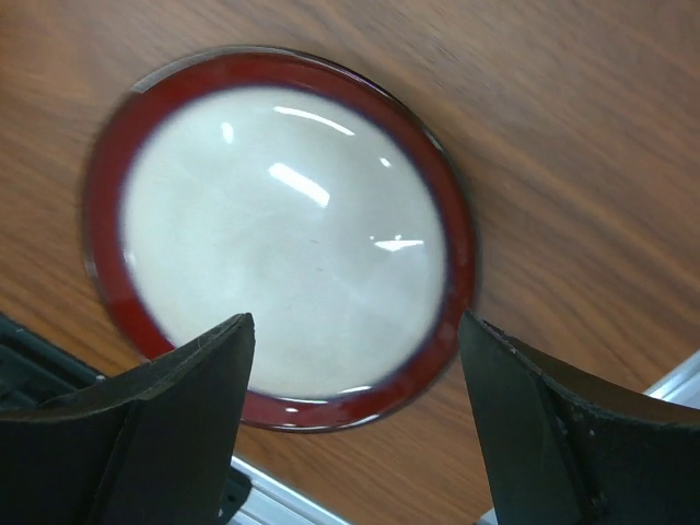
The distance from the camera to the spot at pixel (150,251) comes out to 23.4 cm.
Depth comparison of the spot at pixel (179,487) and the spot at pixel (57,395): the farther is the spot at pixel (57,395).
The camera is separated from the spot at pixel (189,97) by 19.5 cm.
Of the spot at pixel (125,359) and the spot at pixel (228,422), nearest the camera position is the spot at pixel (228,422).
A string stretched from the spot at pixel (125,359) to the spot at pixel (150,251) would measure 9.2 cm.
Measured point to point, the spot at pixel (189,97) and the spot at pixel (364,82) are 8.0 cm apart.
The picture puts the spot at pixel (364,82) at a depth of 18.6 cm.
The spot at pixel (228,422) lies at a distance from the spot at pixel (179,487) of about 3.1 cm.
